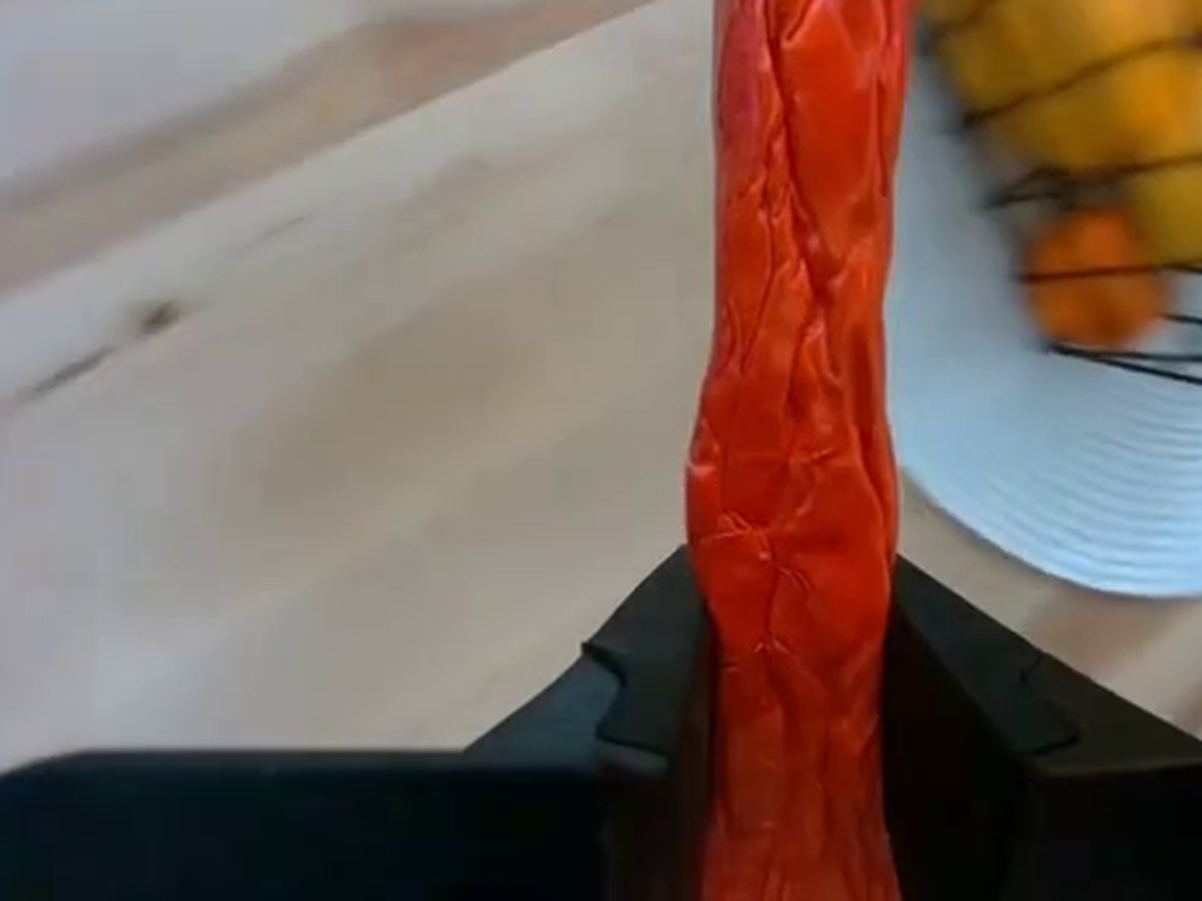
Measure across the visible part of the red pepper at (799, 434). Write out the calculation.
Real size ≈ 1.8 cm
Edges: (696, 433), (887, 435)
Size in the image = sqrt((887 - 696)^2 + (435 - 433)^2) = 191 px
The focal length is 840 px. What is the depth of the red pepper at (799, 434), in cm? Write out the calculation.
Distance = focal length * real size / size in the image = 840 * 1.8 / 191 = 7.9 cm
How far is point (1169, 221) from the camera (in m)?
0.25
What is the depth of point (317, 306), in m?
0.20
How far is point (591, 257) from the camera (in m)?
0.22
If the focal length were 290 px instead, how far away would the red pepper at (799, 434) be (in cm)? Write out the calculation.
Distance = focal length * real size / size in the image = 290 * 1.8 / 191 = 2.7 cm
